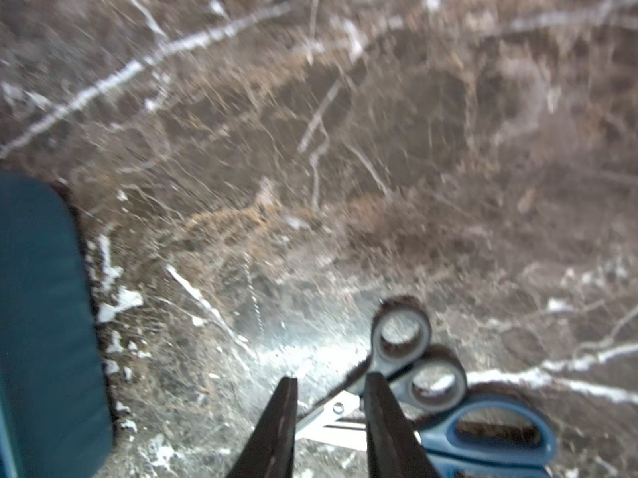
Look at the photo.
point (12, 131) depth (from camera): 20.9 centimetres
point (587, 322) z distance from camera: 13.9 centimetres
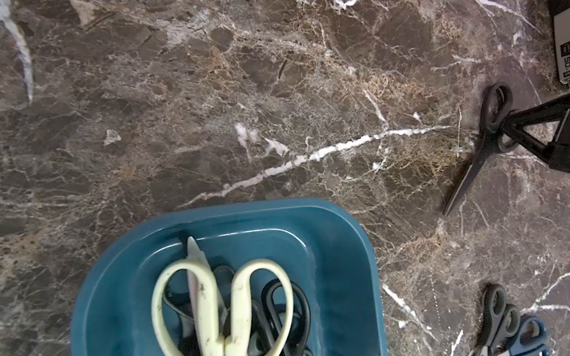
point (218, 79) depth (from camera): 24.1 centimetres
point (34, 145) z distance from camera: 19.6 centimetres
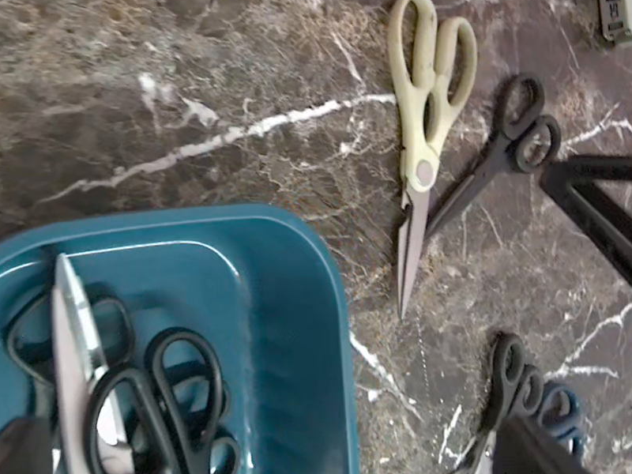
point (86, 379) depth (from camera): 21.8 centimetres
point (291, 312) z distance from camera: 26.0 centimetres
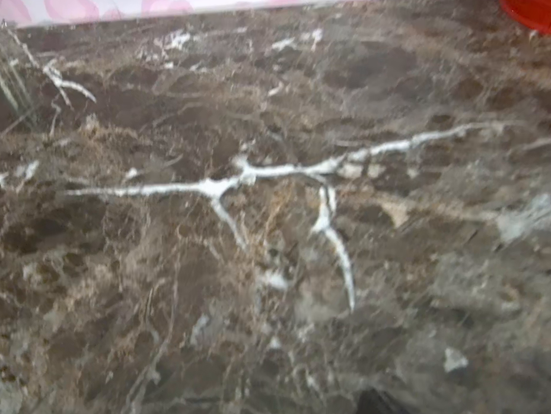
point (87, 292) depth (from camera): 20.8 centimetres
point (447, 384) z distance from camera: 20.1 centimetres
